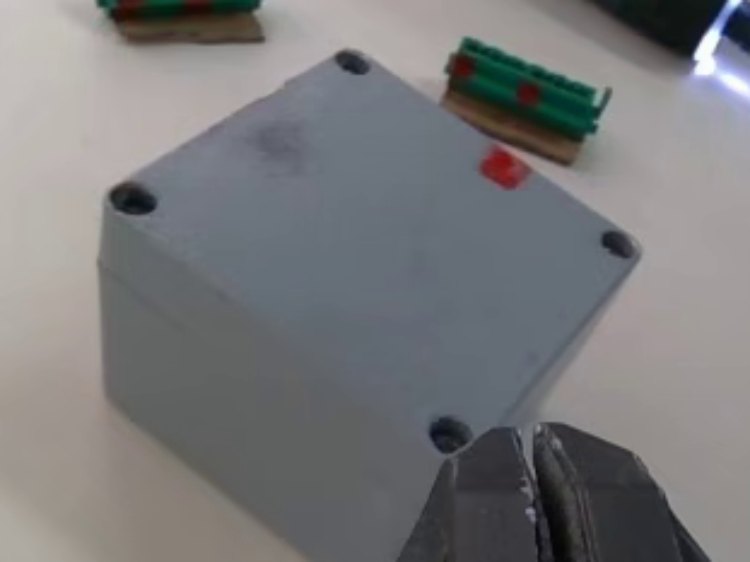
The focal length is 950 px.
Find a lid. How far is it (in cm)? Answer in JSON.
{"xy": [370, 186], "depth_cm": 17.7}
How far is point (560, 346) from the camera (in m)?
0.166
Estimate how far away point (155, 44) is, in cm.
26.5
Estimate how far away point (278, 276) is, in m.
0.159
